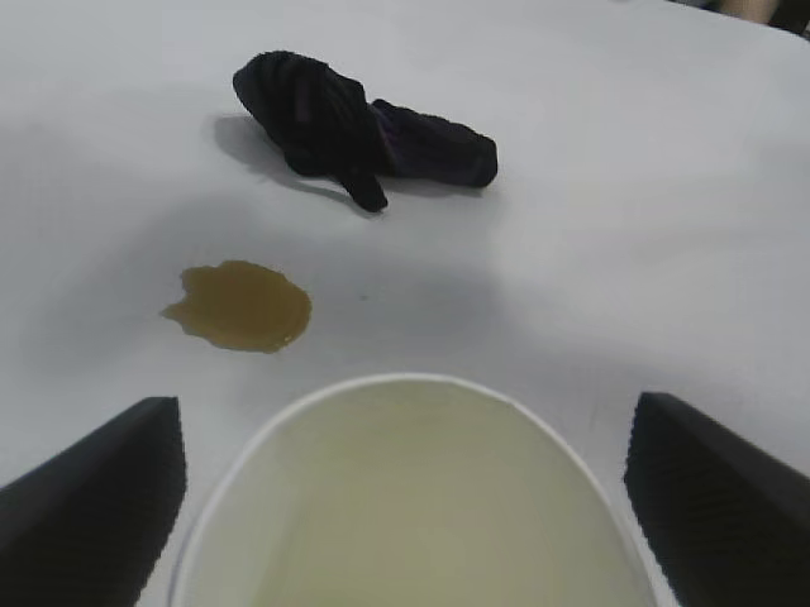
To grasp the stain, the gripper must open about 4.7 cm.
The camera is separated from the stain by 21.8 cm.
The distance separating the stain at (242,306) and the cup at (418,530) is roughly 10.4 cm.
